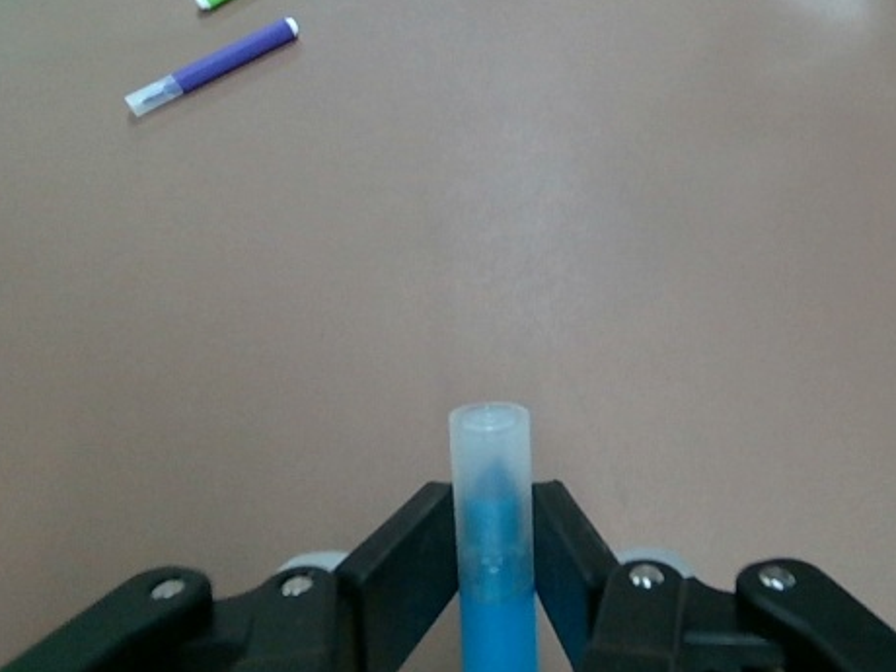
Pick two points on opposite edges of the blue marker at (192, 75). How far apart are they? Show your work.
Real size ≈ 13.0 cm
Endpoints: (130, 106), (296, 24)
Size in pixels = √((296 − 130)² + (106 − 24)²) = 185 px
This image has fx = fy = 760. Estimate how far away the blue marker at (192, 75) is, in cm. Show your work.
Distance from the camera = focal length × real size / size in pixels = 760 × 13.0 / 185 = 53.4 cm
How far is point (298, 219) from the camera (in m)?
0.46
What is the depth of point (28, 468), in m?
0.37
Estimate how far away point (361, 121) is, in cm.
50.9
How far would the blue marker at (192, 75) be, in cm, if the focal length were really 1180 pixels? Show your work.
Distance from the camera = focal length × real size / size in pixels = 1180 × 13.0 / 185 = 82.9 cm
